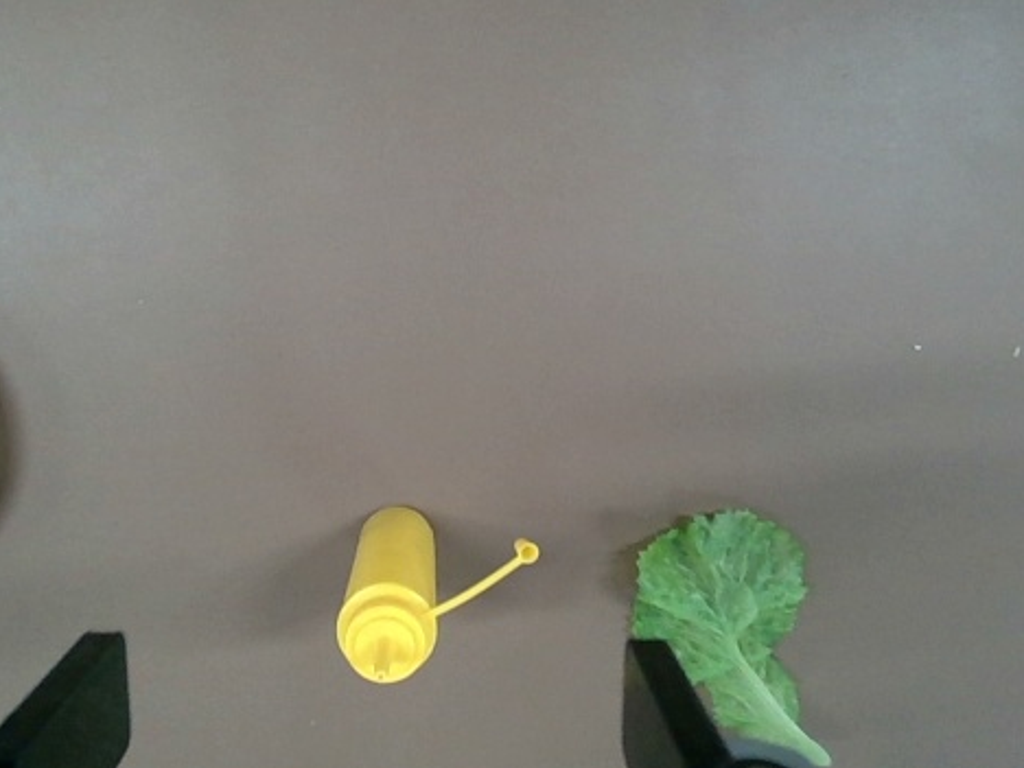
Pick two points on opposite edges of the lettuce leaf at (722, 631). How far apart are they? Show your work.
Real size ≈ 14.1 cm
Endpoints: (707, 514), (735, 731)
Size in the image = √((735 - 707)² + (731 - 514)²) = 219 px
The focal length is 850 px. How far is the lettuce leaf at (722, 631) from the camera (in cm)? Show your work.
Depth = focal length × real size / size in the image = 850 × 14.1 / 219 = 54.7 cm
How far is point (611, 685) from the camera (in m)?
0.551
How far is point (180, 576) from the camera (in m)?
0.537
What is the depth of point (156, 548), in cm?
53.5
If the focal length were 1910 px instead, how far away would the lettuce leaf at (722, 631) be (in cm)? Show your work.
Depth = focal length × real size / size in the image = 1910 × 14.1 / 219 = 123.0 cm
